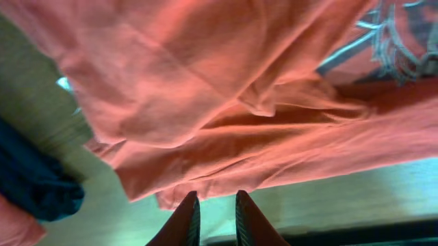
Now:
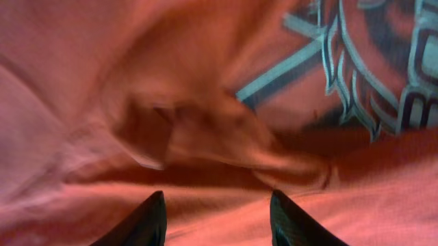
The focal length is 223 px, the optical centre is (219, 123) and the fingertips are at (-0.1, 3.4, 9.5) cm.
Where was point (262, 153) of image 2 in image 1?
[328, 101]
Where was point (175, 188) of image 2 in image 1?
[272, 126]
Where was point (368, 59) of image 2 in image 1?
[405, 39]
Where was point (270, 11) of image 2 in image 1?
[354, 17]
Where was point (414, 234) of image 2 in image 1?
[415, 136]
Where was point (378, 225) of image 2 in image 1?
[393, 133]
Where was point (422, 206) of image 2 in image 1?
[424, 120]
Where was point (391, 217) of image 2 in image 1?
[402, 129]
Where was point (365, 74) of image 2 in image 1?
[401, 48]
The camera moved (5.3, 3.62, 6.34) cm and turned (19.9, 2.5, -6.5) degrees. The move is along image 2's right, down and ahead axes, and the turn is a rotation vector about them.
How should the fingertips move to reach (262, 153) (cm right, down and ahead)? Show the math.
In image 1: (328, 101)
Lens distortion: small
With the camera's turn undone = (328, 101) rotated by (-19.9, -2.5, 6.5) degrees = (317, 192)
Shift in x = 317 - 262 = 55 px
Pixels from centre = 317 - 219 = 98 px
Depth = (focal length * move right - pixels from centre * move ahead) / shift = (223 * 5.3 - 98 * 6.34) / 55 = (1181.9 - 621.32) / 55 = 560.58 / 55 = 10.2 cm
Right of the camera = (x - centre x) * depth / focal length = (262 - 219) * 10.2 / 223 = 2.0 cm
Down from the camera = (y - centre y) * depth / focal length = (153 - 123) * 10.2 / 223 = 1.4 cm
Offset = (right, down, depth) - fingertips = (2.0, 1.4, 10.2) - (-0.1, 3.4, 9.5) = (2.1, -2.0, 0.7) cm
Between the fingers? maybe
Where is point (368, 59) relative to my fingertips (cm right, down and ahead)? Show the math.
In image 1: (405, 39)
Lens distortion: small
With the camera's turn undone = (405, 39) rotated by (-19.9, -2.5, 6.5) degrees = (384, 140)
Shift in y = 140 - 59 = 81 px
Pixels from centre = 140 - 123 = 17 px
Depth = (focal length * move down - pixels from centre * move ahead) / shift = (223 * 3.62 - 17 * 6.34) / 81 = (807.26 - 107.78) / 81 = 699.48 / 81 = 8.6 cm
Right of the camera = (x - centre x) * depth / focal length = (368 - 219) * 8.6 / 223 = 5.7 cm
Down from the camera = (y - centre y) * depth / focal length = (59 - 123) * 8.6 / 223 = -2.5 cm
Offset = (right, down, depth) - fingertips = (5.7, -2.5, 8.6) - (-0.1, 3.4, 9.5) = (5.8, -5.9, -0.9) cm
Between the fingers? no
